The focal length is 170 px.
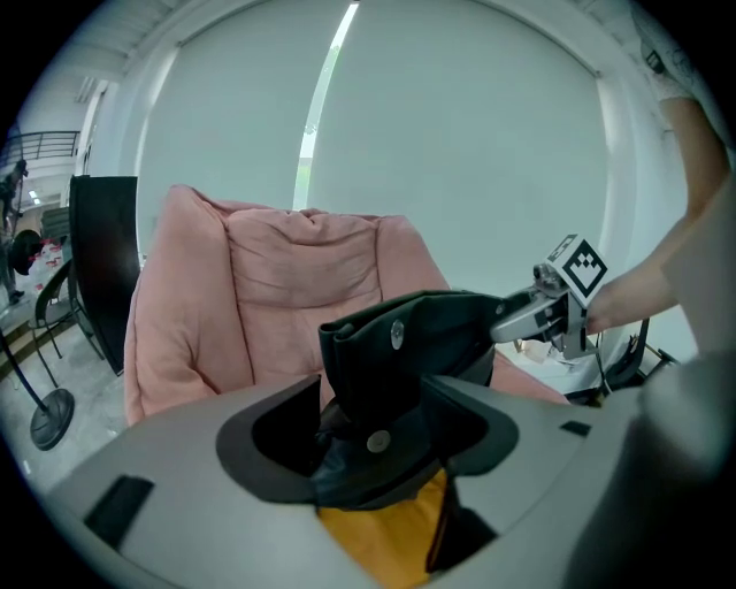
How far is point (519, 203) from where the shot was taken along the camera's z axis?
1.964 ft

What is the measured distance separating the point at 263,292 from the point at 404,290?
0.341m

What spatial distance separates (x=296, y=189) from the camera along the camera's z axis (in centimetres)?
66.9

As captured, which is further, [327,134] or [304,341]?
[327,134]

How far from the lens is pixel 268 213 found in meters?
0.319

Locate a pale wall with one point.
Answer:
(461, 139)

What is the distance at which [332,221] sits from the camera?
0.407 metres

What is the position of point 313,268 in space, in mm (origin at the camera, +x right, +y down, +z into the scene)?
(-123, -54, 368)

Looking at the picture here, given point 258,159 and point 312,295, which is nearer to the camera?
point 312,295

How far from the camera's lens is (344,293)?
0.429m

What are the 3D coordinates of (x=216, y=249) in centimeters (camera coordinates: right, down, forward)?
(-26.1, -7.6, 23.6)

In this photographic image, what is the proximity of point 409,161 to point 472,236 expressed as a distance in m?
0.415

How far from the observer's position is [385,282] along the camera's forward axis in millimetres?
486

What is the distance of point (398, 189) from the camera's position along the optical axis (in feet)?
2.128

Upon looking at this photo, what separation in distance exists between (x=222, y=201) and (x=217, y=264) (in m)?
0.166

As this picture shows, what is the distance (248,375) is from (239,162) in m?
0.974

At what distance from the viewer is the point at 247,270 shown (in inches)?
11.42

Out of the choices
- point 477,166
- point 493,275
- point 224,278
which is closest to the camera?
point 224,278
